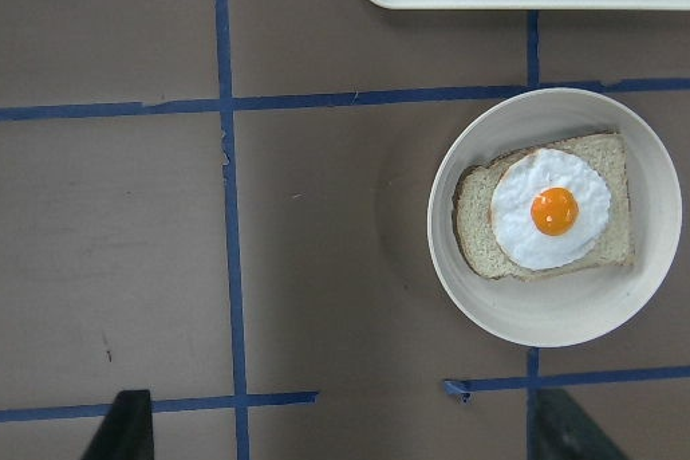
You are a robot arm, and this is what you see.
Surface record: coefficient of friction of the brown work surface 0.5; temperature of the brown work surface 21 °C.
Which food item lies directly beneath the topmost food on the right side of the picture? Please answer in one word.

Bread

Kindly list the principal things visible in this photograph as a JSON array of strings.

["white bowl", "slice of bread", "fried egg", "blue tape", "brown surface", "edge of a white object", "dark gripper fingers"]

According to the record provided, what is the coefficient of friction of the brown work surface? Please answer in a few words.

It is 0.5.

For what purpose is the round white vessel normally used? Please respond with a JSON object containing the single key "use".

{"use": "holding and serving food"}

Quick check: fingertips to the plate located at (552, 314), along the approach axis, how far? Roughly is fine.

~33 cm.

